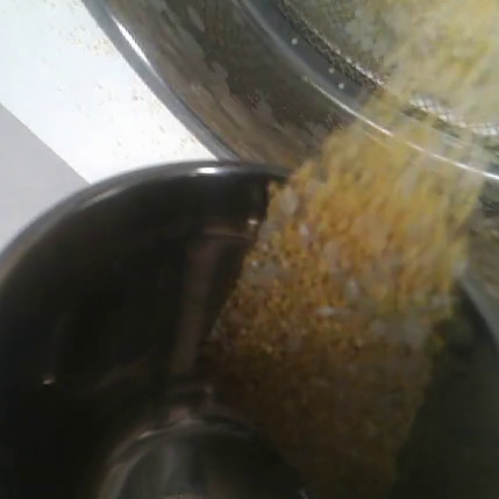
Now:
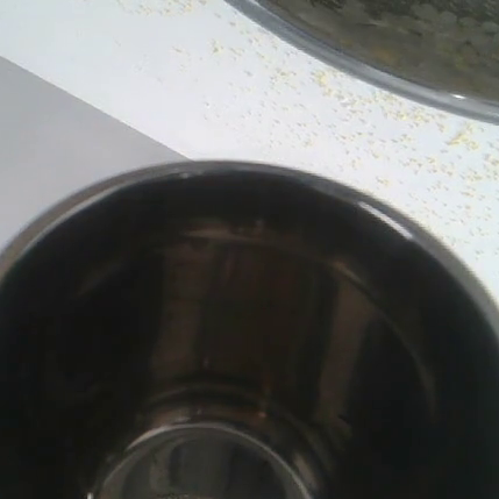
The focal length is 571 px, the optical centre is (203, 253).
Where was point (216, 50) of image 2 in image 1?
[137, 103]
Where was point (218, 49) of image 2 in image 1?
[138, 102]
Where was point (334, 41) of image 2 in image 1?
[224, 141]
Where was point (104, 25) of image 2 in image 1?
[35, 44]
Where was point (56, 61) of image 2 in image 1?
out of view
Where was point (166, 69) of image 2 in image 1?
[88, 104]
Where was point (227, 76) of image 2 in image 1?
[143, 129]
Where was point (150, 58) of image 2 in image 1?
[74, 89]
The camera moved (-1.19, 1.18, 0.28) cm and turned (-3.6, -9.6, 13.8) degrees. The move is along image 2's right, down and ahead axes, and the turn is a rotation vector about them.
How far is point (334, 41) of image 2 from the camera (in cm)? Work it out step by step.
Same point in image 1: (224, 141)
Lens distortion: small
With the camera's turn undone = (224, 141) rotated by (3.6, 9.6, -13.8) degrees = (289, 88)
Shift in y = 88 - 41 = 47 px
Pixels from centre = 88 - 253 = -165 px
Depth = (focal length * move down - pixels from centre * move ahead) / shift = (571 * 1.18 - (-165) * 0.28) / 47 = (673.78 - (-46.2)) / 47 = 719.98 / 47 = 15.3 cm
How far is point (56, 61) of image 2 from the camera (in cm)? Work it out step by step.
Same point in image 1: out of view, so can't triangulate
Estimated depth ~ 44.7 cm
